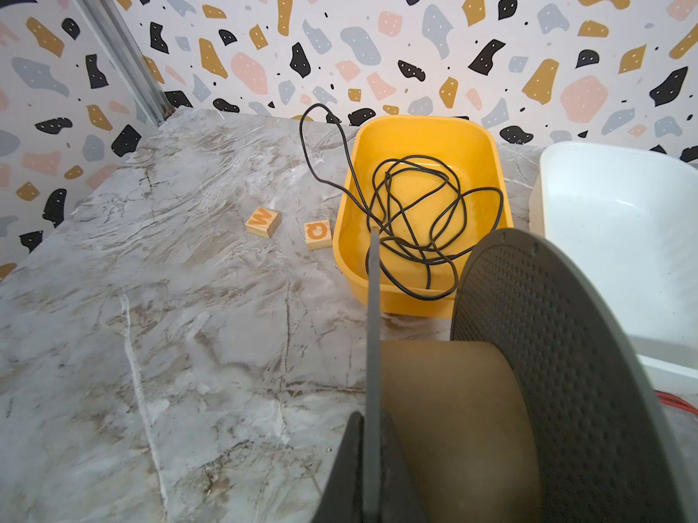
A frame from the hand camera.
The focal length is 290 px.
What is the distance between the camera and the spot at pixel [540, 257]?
Relative to the camera, the spot at pixel [540, 257] sits at a depth of 0.104m.

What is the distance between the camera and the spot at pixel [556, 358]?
Relative to the camera, the spot at pixel [556, 358] sits at a depth of 0.094m.

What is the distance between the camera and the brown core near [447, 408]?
Relative to the camera, the brown core near [447, 408] sits at a depth of 0.114m.

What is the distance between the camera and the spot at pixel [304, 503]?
Relative to the camera, the spot at pixel [304, 503] sits at a depth of 0.220m.

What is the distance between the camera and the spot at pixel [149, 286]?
Relative to the camera, the spot at pixel [149, 286] sits at a depth of 0.339m.

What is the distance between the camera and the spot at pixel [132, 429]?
Relative to the camera, the spot at pixel [132, 429] sits at a depth of 0.261m.

